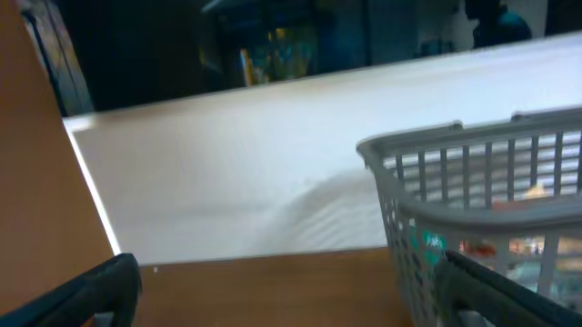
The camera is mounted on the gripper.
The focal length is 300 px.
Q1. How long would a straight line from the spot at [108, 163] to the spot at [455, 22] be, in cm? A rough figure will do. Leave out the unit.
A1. 80

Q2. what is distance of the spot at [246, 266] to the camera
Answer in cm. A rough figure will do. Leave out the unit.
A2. 67

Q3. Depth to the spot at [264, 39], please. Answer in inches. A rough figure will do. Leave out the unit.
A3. 24

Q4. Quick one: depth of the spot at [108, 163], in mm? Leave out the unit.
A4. 683

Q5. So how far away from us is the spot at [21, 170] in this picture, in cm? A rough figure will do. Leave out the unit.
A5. 55

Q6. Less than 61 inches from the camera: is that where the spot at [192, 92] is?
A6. yes

